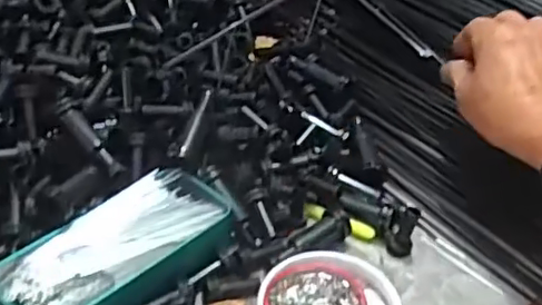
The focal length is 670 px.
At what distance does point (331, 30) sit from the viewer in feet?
2.234

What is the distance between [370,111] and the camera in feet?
1.964

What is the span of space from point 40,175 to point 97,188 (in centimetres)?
4.3

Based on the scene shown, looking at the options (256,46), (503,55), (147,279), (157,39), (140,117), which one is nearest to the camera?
(147,279)

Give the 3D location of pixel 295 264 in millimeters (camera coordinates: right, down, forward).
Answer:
(16, 75, 446)

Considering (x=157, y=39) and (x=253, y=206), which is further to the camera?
(x=157, y=39)

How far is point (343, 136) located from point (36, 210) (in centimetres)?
24.6

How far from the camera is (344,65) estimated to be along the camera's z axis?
2.096 feet

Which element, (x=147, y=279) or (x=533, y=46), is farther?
(x=533, y=46)

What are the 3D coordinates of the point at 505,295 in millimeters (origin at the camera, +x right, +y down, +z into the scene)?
(161, 98, 457)

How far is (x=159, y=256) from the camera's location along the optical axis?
0.415 meters

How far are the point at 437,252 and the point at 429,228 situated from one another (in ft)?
0.082

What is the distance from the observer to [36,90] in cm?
48.3

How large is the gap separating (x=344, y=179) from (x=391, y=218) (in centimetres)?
5.4

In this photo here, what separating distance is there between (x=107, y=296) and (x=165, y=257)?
45 millimetres

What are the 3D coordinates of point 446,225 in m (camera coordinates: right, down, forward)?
(0.133, 0.055, 0.508)

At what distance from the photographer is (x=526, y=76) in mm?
444

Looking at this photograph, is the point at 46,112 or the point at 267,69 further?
the point at 267,69

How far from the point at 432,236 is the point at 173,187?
196mm

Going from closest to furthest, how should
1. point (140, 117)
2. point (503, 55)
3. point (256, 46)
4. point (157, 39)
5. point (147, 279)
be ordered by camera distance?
point (147, 279), point (503, 55), point (140, 117), point (157, 39), point (256, 46)

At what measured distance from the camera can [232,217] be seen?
1.532 feet

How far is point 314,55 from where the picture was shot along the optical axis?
0.627 meters

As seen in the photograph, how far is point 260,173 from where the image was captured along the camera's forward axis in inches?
19.90
